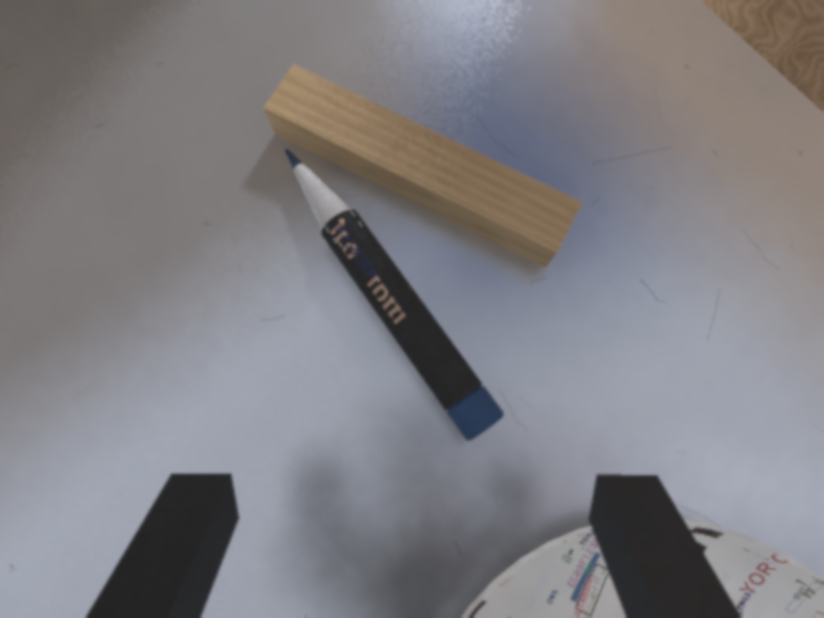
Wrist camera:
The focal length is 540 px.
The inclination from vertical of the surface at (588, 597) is 90°.
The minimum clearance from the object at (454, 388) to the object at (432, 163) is 0.6 cm.
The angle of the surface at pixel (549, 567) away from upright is 57°.
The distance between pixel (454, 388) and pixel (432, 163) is 8.1 cm.
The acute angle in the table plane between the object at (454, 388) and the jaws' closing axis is 55°.
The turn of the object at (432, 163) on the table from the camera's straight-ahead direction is 61°.
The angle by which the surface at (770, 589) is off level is 29°.
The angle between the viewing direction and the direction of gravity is 14°.
